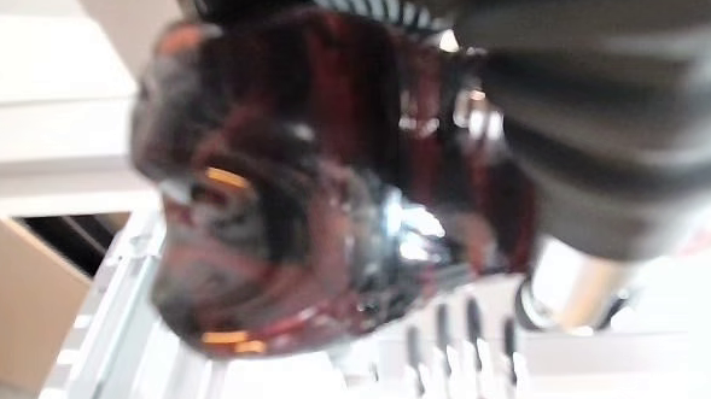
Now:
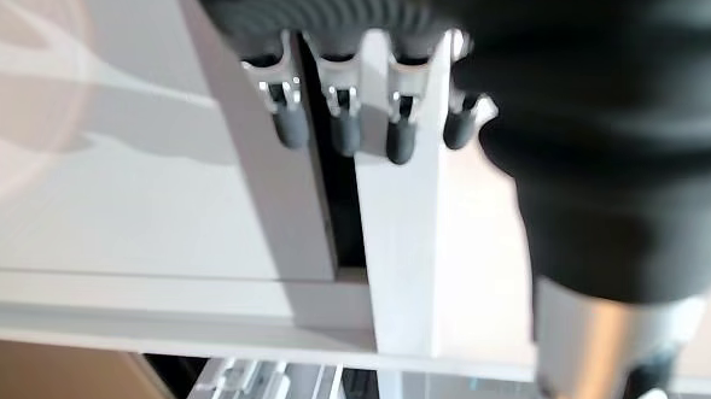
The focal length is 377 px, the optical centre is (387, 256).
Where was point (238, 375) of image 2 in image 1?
[146, 241]
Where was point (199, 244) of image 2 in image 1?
[14, 46]
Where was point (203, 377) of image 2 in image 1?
[109, 252]
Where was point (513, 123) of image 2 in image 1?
on the gripper
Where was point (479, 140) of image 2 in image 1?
on the gripper
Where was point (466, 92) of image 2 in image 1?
on the gripper
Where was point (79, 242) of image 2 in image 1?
out of view
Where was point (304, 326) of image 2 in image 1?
hidden
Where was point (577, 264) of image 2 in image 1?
on the gripper
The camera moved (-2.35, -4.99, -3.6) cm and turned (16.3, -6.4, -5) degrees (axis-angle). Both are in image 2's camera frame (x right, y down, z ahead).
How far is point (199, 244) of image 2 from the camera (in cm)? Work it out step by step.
Same point in image 1: (14, 46)
Lens distortion: small
With the camera's turn undone = (14, 46) rotated by (-16.3, 6.4, 5) degrees = (134, 159)
Parallax in y = 159 - 244 = -85 px
Pixels from centre = 159 - 256 = -97 px
Depth = (focal length * move down - pixels from centre * move ahead) / parallax = (377 * (-4.99) - (-97) * (-3.6)) / (-85) = (-1881.23 - 349.2) / (-85) = -2230.43 / (-85) = 26.2 cm
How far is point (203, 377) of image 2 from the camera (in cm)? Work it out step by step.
Same point in image 1: (109, 252)
Lens distortion: small
With the camera's turn undone = (109, 252) rotated by (-16.3, 6.4, 5) degrees = (160, 336)
Parallax in x = 160 - 203 = -43 px
Pixels from centre = 160 - 387 = -227 px
Depth = (focal length * move right - pixels from centre * move ahead) / parallax = (377 * (-2.35) - (-227) * (-3.6)) / (-43) = (-885.95 - 817.2) / (-43) = -1703.15 / (-43) = 39.6 cm
